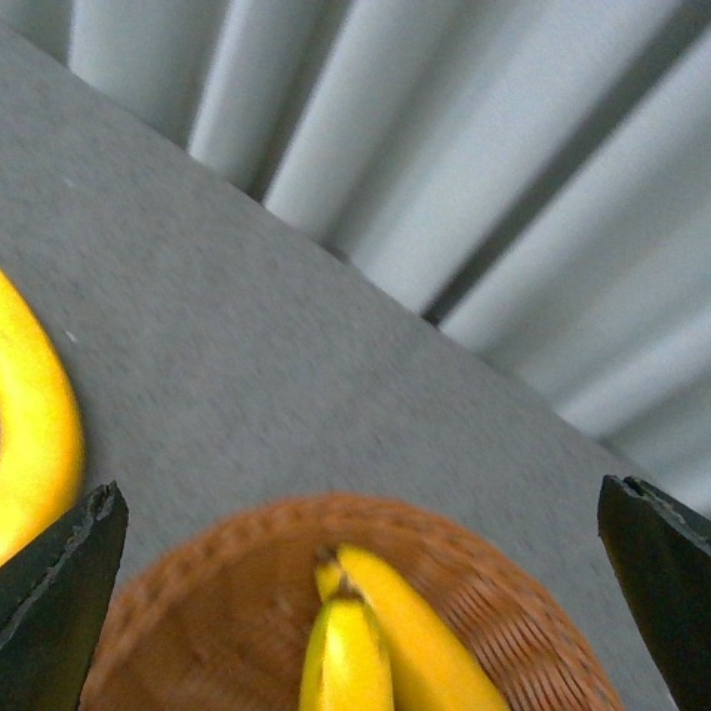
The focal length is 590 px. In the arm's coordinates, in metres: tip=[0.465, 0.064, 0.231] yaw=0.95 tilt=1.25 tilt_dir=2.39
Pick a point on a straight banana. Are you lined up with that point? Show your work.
Straight banana: at (347, 674)
Spot straight below the gripper: (140, 695)
Gap right in the image ≈ 0.069 m
Gap up in the image ≈ 0.006 m
Image right, in the arm's axes = (cos(yaw), sin(yaw)) = (cos(0.95), sin(0.95)) = (0.582, 0.813)
Image up, in the arm's axes = (-sin(yaw), cos(yaw)) = (-0.813, 0.582)
Move = gap right × image right + gap up × image up = 0.069 × (0.582, 0.813) + 0.006 × (-0.813, 0.582) = (0.035, 0.060) m
Goal = tip + move = (0.465, 0.064) + (0.035, 0.060) = (0.500, 0.124) m
Distance to move = √(0.035² + 0.060²) = 0.069 m
Lined up (within 0.02 m)? 0.069 ≥ 0.02, so no
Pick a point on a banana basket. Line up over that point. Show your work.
Banana basket: at (205, 633)
Spot straight below the gripper: (140, 695)
Gap right in the image ≈ 0.025 m
Gap up in the image ≈ 0.029 m
Image right, in the arm's axes = (cos(yaw), sin(yaw)) = (cos(0.95), sin(0.95)) = (0.582, 0.813)
Image up, in the arm's axes = (-sin(yaw), cos(yaw)) = (-0.813, 0.582)
Move = gap right × image right + gap up × image up = 0.025 × (0.582, 0.813) + 0.029 × (-0.813, 0.582) = (-0.009, 0.037) m
Goal = tip + move = (0.465, 0.064) + (-0.009, 0.037) = (0.456, 0.101) m
Distance to move = √((-0.009)² + 0.037²) = 0.038 m
Lined up to begin with (within 0.02 m)? 0.038 ≥ 0.02, so no
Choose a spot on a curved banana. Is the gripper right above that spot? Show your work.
Curved banana: at (31, 488)
Spot straight below the gripper: (140, 695)
Gap right in the image ≈ -0.062 m
Gap up in the image ≈ 0.074 m
Image right, in the arm's axes = (cos(yaw), sin(yaw)) = (cos(0.95), sin(0.95)) = (0.582, 0.813)
Image up, in the arm's axes = (-sin(yaw), cos(yaw)) = (-0.813, 0.582)
Move = gap right × image right + gap up × image up = -0.062 × (0.582, 0.813) + 0.074 × (-0.813, 0.582) = (-0.096, -0.007) m
Goal = tip + move = (0.465, 0.064) + (-0.096, -0.007) = (0.369, 0.057) m
Distance to move = √((-0.096)² + (-0.007)²) = 0.096 m
Lined up (within 0.02 m)? 0.096 ≥ 0.02, so no
